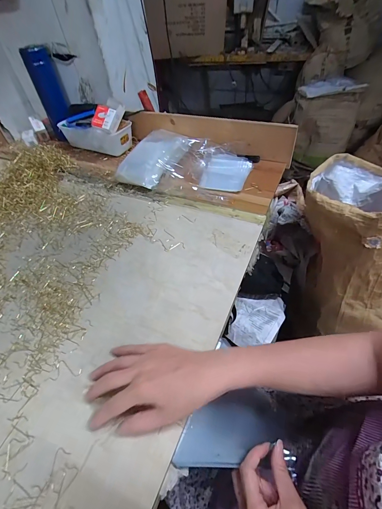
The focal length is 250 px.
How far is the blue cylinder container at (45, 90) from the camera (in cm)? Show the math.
Edge pixels: (25, 46), (65, 141)
Physical size ≈ 28.3 cm
Size in the image = √((65 − 25)² + (141 − 46)²) = 103 px
Depth = focal length × physical size / size in the image = 250 × 28.3 / 103 = 68.7 cm
